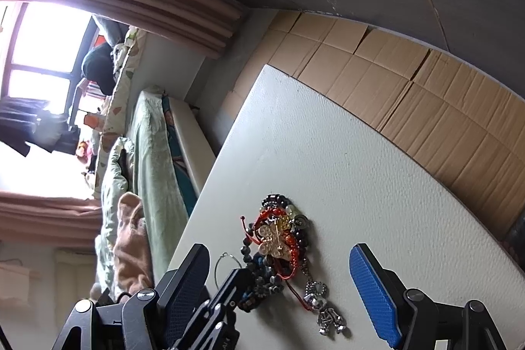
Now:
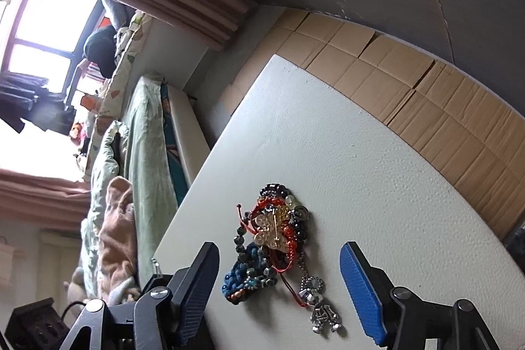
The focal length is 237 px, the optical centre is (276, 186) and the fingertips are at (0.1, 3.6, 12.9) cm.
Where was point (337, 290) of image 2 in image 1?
[339, 294]
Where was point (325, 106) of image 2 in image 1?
[319, 115]
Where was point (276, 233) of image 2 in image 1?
[279, 243]
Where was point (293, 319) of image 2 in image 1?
[301, 323]
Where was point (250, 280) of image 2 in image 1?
[259, 288]
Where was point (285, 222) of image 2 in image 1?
[287, 231]
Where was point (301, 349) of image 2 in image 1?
out of view
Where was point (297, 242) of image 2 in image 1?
[299, 250]
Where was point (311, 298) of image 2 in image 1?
[316, 302]
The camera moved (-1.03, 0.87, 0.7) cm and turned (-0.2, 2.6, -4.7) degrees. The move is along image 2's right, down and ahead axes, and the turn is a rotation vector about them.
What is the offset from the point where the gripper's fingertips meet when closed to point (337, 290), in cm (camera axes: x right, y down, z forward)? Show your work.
In image 1: (339, 294)
Lens distortion: significant, but it mostly cancels in the depth
With the camera's turn undone = (339, 294) rotated by (0.2, -2.6, 4.7) degrees = (319, 296)
Parallax in x = 319 - 337 = -18 px
Pixels from centre = 319 - 276 = 43 px
Depth = (focal length × move right - pixels from centre × move ahead) / parallax = (237 × (-1.03) - 43 × 0.7) / (-18) = (-244.11 - 30.1) / (-18) = -274.21 / (-18) = 15.2 cm
Right of the camera ≈ 4.3 cm
Down from the camera ≈ 7.3 cm
Offset = (right, down, depth) - fingertips = (4.3, 7.3, 15.2) - (0.1, 3.6, 12.9) = (4.2, 3.7, 2.3) cm
Between the fingers? no
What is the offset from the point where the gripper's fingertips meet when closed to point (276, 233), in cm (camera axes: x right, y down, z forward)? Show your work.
In image 1: (279, 243)
Lens distortion: small
With the camera's turn undone = (279, 243) rotated by (0.2, -2.6, 4.7) degrees = (264, 242)
Parallax in x = 264 - 276 = -12 px
Pixels from centre = 264 - 276 = -12 px
Depth = (focal length × move right - pixels from centre × move ahead) / parallax = (237 × (-1.03) - (-12) × 0.7) / (-12) = (-244.11 - (-8.4)) / (-12) = -235.71 / (-12) = 19.6 cm
Right of the camera = (x - centre x) × depth / focal length = (276 - 276) × 19.6 / 237 = 0.0 cm
Down from the camera = (y - centre y) × depth / focal length = (233 - 186) × 19.6 / 237 = 3.9 cm
Offset = (right, down, depth) - fingertips = (0.0, 3.9, 19.6) - (0.1, 3.6, 12.9) = (-0.1, 0.3, 6.7) cm
Between the fingers? no
